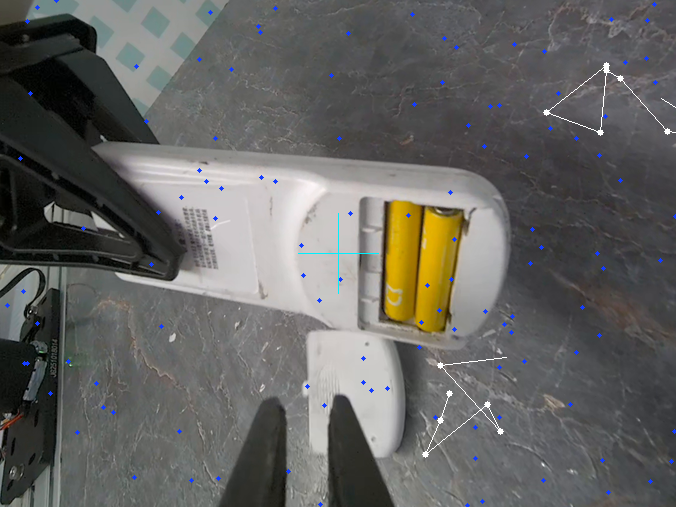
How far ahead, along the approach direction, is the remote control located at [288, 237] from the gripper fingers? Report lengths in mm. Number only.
49

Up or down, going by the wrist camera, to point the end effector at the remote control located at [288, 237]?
up

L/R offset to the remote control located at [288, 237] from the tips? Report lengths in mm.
4 left

